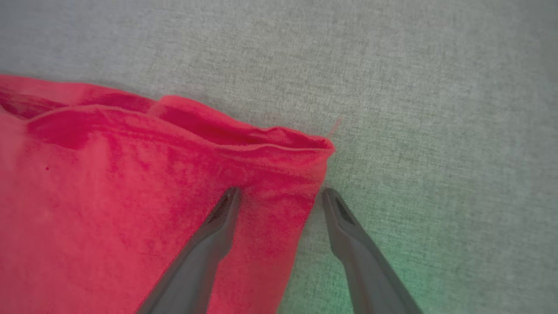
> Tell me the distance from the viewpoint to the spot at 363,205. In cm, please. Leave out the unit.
10.7
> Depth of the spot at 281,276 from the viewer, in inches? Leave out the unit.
3.9
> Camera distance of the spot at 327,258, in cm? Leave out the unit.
10.1
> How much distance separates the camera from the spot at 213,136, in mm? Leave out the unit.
109
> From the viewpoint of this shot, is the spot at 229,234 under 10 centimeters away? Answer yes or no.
Yes
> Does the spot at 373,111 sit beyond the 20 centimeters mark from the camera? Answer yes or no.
No
